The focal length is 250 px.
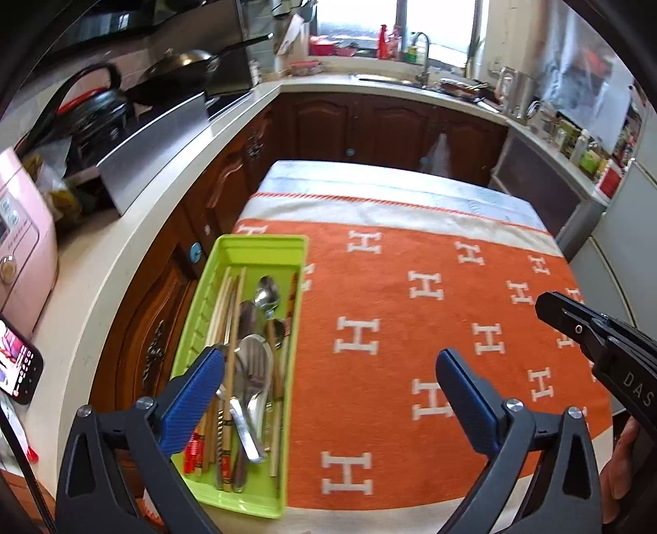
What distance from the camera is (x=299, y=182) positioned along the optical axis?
471 millimetres

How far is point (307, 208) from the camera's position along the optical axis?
0.412m

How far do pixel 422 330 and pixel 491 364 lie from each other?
103 millimetres

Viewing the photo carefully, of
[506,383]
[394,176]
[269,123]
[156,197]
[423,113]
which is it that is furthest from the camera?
[423,113]

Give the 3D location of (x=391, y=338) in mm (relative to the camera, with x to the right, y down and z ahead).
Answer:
(73, 68, 274)

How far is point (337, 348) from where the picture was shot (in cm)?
26.7

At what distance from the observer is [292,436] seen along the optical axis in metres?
0.207

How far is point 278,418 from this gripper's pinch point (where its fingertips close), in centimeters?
13.8

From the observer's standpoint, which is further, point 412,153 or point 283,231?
point 412,153

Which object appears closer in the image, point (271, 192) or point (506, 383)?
point (506, 383)

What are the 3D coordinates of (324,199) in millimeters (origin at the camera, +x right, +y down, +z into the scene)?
(-5, -139, 429)

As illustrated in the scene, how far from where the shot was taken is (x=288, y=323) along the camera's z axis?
0.276 m

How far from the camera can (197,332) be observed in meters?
0.243

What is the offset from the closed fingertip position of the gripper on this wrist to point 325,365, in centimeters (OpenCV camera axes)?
(-0.1, 5.7, 12.4)

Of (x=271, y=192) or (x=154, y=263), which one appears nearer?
(x=154, y=263)

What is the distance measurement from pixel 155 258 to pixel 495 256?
549 millimetres

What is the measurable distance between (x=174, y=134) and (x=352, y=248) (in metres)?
0.391

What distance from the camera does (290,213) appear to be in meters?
0.403

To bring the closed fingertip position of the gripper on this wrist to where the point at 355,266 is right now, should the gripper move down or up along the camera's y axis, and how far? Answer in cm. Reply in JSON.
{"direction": "up", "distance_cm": 5.1}

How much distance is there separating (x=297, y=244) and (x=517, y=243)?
414mm

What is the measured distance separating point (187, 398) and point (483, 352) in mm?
310

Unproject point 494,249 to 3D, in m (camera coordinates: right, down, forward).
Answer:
(0.293, -0.051, 0.370)

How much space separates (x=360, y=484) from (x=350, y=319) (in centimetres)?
18.4

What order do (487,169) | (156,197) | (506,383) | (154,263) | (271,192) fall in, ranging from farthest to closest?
1. (487,169)
2. (271,192)
3. (154,263)
4. (156,197)
5. (506,383)

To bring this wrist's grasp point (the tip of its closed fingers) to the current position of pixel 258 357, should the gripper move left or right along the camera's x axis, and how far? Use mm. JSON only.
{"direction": "left", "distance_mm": 66}

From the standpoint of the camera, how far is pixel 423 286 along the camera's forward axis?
12.57 inches

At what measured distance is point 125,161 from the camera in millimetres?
244
